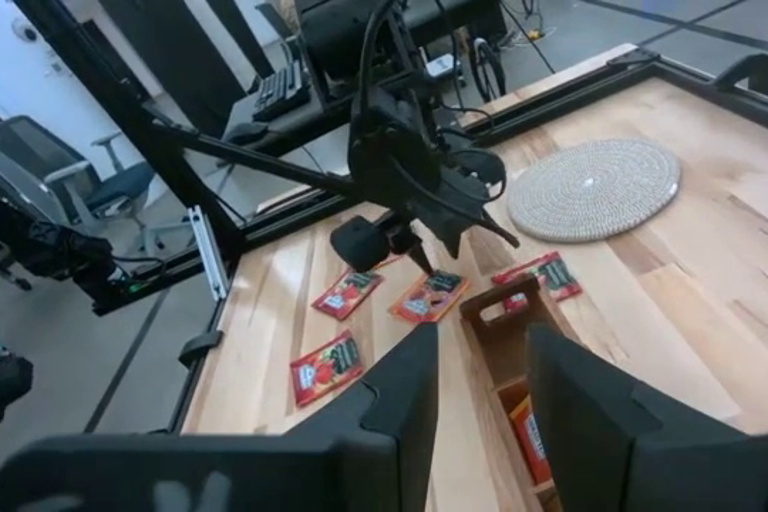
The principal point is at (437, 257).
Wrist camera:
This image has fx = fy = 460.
- State the position of the orange sachet relative to the fingertips of the gripper as x, y, z values in m, with the camera axes being x right, y down, z forward.
= -0.020, 0.022, 0.395
